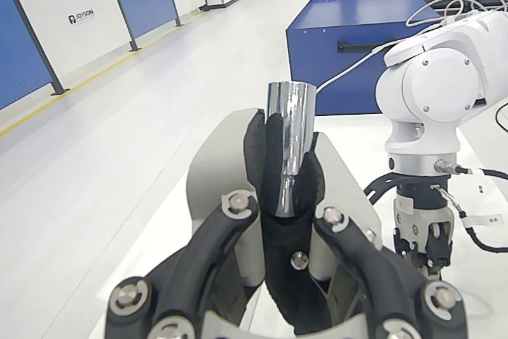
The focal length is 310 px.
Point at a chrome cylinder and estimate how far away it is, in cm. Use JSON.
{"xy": [288, 99], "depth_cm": 12.3}
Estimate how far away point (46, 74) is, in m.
3.016
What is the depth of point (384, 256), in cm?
8.1
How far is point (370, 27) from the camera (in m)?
0.744
